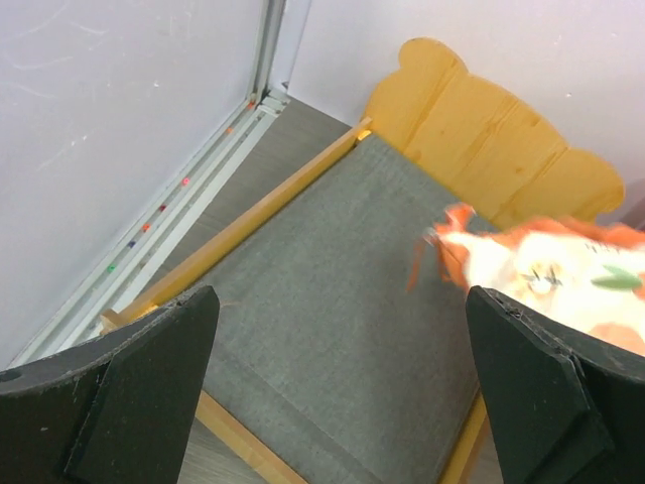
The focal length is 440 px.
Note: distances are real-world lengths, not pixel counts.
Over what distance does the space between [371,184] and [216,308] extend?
528 mm

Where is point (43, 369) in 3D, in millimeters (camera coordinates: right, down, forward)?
(-52, 24, 85)

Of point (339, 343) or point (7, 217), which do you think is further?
point (339, 343)

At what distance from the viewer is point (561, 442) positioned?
83 millimetres

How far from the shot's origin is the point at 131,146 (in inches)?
21.07

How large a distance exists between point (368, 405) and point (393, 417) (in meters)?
0.031

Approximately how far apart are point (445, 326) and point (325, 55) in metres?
0.513

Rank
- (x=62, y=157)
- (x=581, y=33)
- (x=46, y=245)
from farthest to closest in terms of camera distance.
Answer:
(x=581, y=33), (x=46, y=245), (x=62, y=157)

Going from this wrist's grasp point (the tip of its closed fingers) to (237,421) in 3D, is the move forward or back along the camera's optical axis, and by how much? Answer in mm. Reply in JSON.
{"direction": "forward", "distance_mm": 261}

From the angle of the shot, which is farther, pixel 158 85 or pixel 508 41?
pixel 508 41

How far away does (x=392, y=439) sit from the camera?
1.495 ft

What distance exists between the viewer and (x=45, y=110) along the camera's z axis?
0.381 metres

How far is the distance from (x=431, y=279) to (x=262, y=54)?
1.651 ft

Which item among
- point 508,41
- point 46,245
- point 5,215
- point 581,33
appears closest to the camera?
point 5,215

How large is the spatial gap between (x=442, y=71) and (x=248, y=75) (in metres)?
0.367

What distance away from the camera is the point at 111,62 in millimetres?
430

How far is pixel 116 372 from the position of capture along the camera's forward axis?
0.280ft

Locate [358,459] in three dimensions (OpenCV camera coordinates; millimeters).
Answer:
(37, 219, 434)

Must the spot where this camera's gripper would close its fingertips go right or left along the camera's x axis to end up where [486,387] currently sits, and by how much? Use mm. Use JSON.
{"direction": "right", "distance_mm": 42}

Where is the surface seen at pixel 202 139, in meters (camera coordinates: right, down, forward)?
(-0.196, -0.168, 0.733)

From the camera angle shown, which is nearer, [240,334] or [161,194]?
[240,334]

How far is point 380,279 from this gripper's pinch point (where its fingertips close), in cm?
42.3

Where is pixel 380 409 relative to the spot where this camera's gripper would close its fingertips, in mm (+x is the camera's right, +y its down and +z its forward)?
(55, 164, 321)

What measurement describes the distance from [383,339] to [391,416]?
0.294 feet

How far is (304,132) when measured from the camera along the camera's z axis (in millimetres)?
797

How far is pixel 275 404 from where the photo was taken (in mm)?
438

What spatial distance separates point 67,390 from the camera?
0.235ft
